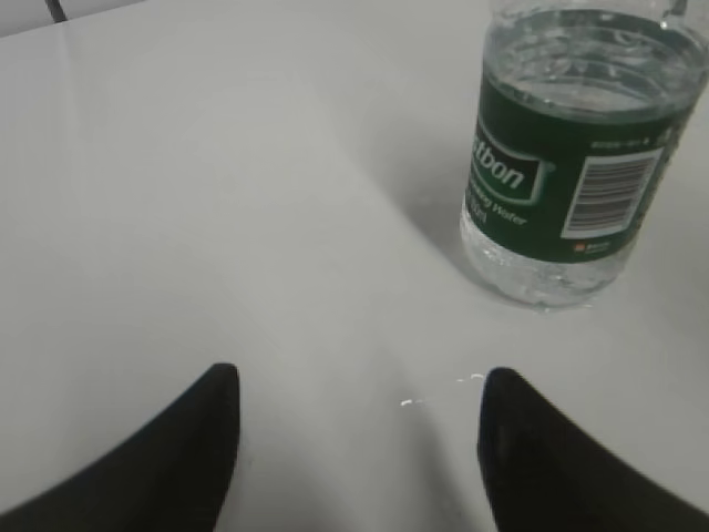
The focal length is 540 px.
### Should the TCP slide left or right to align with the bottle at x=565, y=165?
Hmm, right.

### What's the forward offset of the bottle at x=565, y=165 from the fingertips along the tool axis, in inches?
Something like 1.6 in.

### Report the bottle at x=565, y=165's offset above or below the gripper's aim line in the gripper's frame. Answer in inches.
Move 1.6 in up.

